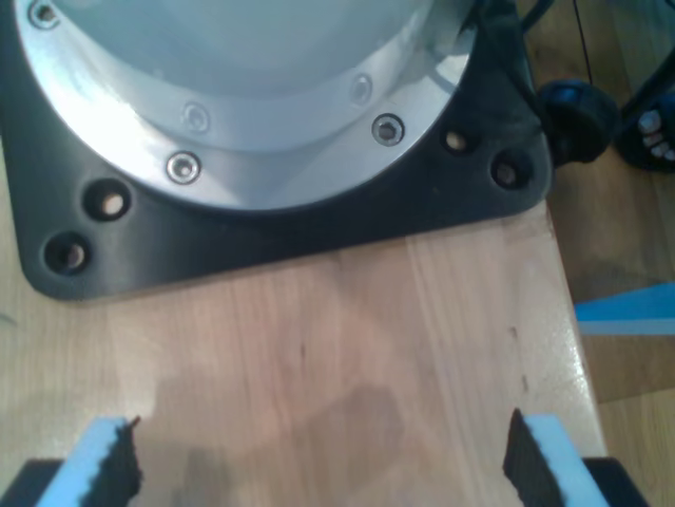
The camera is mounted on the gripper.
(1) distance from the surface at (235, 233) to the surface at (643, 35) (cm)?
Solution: 105.1
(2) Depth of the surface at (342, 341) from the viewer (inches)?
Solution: 7.1
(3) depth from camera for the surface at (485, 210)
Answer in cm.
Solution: 18.3
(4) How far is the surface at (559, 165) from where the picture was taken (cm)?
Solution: 19.1
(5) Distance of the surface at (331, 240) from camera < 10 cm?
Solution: no
